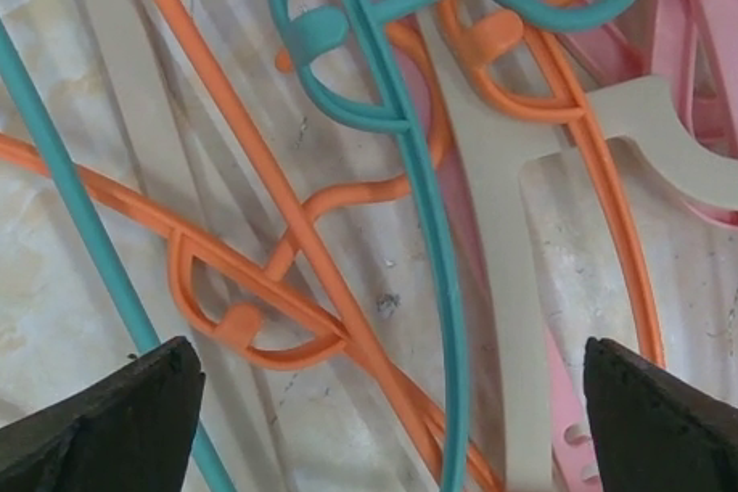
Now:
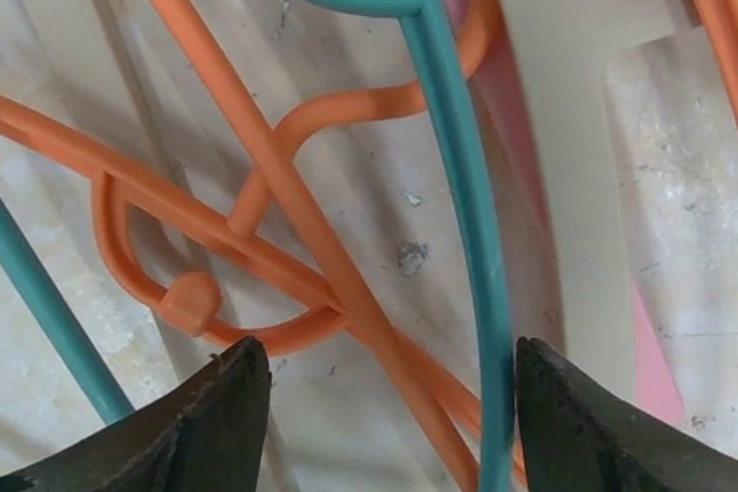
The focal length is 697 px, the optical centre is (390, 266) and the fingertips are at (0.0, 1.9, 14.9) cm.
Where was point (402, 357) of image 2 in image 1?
[388, 368]
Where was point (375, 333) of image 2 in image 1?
[372, 355]
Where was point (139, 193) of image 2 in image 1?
[203, 249]
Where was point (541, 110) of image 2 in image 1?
[480, 197]
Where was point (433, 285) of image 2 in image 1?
[402, 325]
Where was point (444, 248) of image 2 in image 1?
[411, 297]
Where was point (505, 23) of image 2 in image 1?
[456, 142]
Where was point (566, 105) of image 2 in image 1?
[497, 195]
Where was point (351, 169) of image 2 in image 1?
[345, 240]
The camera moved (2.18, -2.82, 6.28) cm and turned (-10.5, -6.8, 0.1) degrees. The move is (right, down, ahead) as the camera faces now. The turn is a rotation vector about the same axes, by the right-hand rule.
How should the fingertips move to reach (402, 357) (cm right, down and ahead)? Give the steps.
Match in image 1: (388, 368)
Lens distortion: small
Without the rotation = (388, 368) rotated by (10.5, 6.8, -0.1) degrees = (471, 240)
Parallax in y = 240 − 357 = -117 px
Pixels from centre = 240 − 266 = -26 px
Depth = (focal length × move down − pixels from centre × move ahead) ÷ parallax = (697 × (-2.82) − (-26) × 6.28) ÷ (-117) = (-1965.54 − (-163.28)) ÷ (-117) = -1802.26 ÷ (-117) = 15.4 cm
Right of the camera = (x − centre x) × depth ÷ focal length = (402 − 390) × 15.4 ÷ 697 = 0.3 cm
Down from the camera = (y − centre y) × depth ÷ focal length = (357 − 266) × 15.4 ÷ 697 = 2.0 cm
From the fingertips = (right, down, depth) − fingertips = (0.3, 2.0, 15.4) − (0.0, 1.9, 14.9) = (0.3, 0.1, 0.5) cm
Would the fingertips close on that exact spot? yes
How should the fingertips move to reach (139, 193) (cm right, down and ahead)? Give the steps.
Match in image 1: (203, 249)
Lens distortion: small
Without the rotation = (203, 249) rotated by (10.5, 6.8, -0.1) degrees = (286, 121)
Parallax in x = 286 − 139 = 147 px
Pixels from centre = 286 − 390 = -104 px
Depth = (focal length × move right − pixels from centre × move ahead) ÷ parallax = (697 × 2.18 − (-104) × 6.28) ÷ 147 = (1519.46 − (-653.12)) ÷ 147 = 2172.58 ÷ 147 = 14.8 cm
Right of the camera = (x − centre x) × depth ÷ focal length = (139 − 390) × 14.8 ÷ 697 = -5.3 cm
Down from the camera = (y − centre y) × depth ÷ focal length = (193 − 266) × 14.8 ÷ 697 = -1.6 cm
From the fingertips = (right, down, depth) − fingertips = (-5.3, -1.6, 14.8) − (0.0, 1.9, 14.9) = (-5.3, -3.5, -0.1) cm
Would the fingertips close on that exact spot? no
